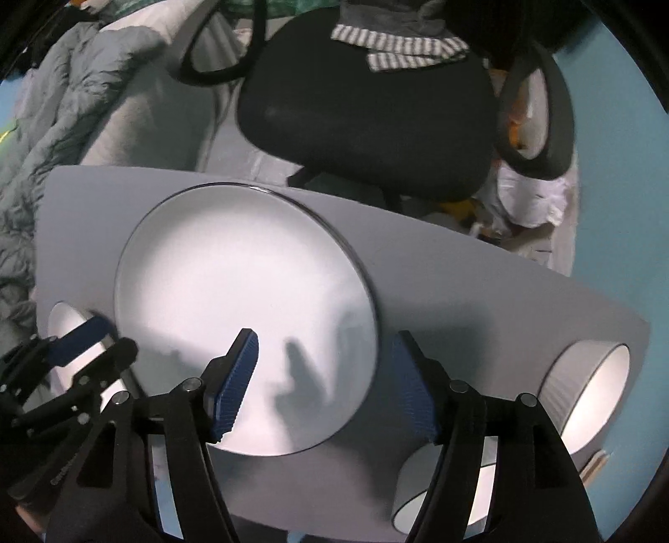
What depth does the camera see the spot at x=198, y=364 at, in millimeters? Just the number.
154
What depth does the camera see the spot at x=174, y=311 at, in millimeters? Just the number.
152
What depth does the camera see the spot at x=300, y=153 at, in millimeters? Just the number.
391
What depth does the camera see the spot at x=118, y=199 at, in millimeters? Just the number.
170
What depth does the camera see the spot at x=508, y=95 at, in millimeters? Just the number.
295
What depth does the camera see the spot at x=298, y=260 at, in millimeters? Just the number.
133
